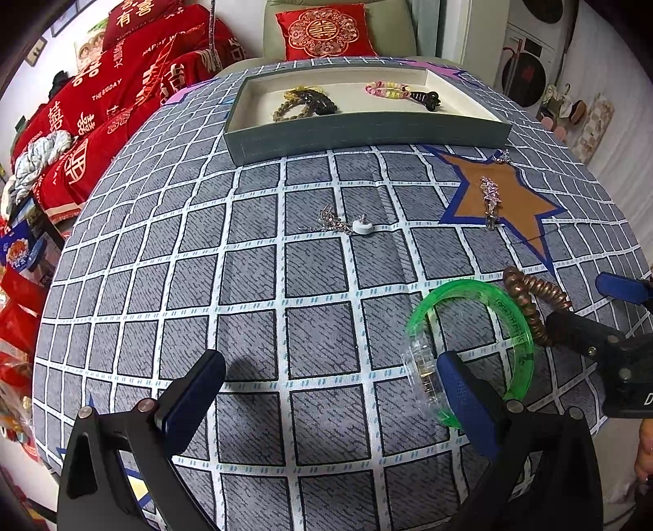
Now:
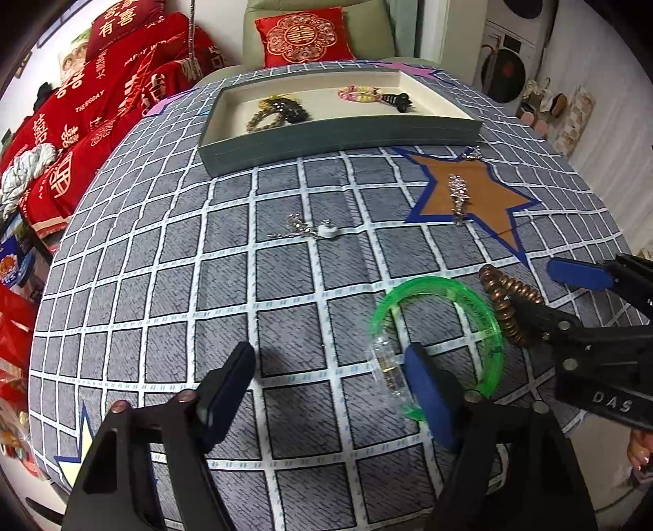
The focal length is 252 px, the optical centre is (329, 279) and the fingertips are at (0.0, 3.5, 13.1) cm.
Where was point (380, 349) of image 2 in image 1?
[418, 353]
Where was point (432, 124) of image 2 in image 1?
[462, 124]
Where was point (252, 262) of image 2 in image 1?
[281, 256]
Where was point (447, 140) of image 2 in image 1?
[476, 142]
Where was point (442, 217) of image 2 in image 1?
[475, 219]
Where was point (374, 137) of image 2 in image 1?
[405, 133]
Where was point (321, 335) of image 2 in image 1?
[355, 336]
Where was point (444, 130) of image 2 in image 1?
[474, 131]
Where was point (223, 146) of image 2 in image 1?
[249, 134]
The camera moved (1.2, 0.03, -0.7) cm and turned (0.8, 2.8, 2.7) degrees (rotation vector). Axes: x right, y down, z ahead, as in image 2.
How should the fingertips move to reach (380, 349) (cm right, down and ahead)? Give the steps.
Match in image 1: (418, 353)
Lens distortion: too large to triangulate
Estimated depth ≈ 11.5 cm
Right of the camera = (x - centre x) * depth / focal length = (380 - 329) * 11.5 / 252 = 2.3 cm
Down from the camera = (y - centre y) * depth / focal length = (349 - 279) * 11.5 / 252 = 3.2 cm
From the fingertips = (right, down, depth) - fingertips = (2.3, 3.2, 11.5) - (0.0, 3.5, 13.1) = (2.3, -0.3, -1.6) cm
Is that point where the fingertips would close? maybe
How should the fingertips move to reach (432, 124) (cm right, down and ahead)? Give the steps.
Match in image 1: (462, 124)
Lens distortion: too large to triangulate
Estimated depth ≈ 19.7 cm
Right of the camera ≈ 10.0 cm
Down from the camera ≈ -15.1 cm
From the fingertips = (right, down, depth) - fingertips = (10.0, -15.1, 19.7) - (0.0, 3.5, 13.1) = (10.0, -18.6, 6.6) cm
Is that point where the fingertips would close? no
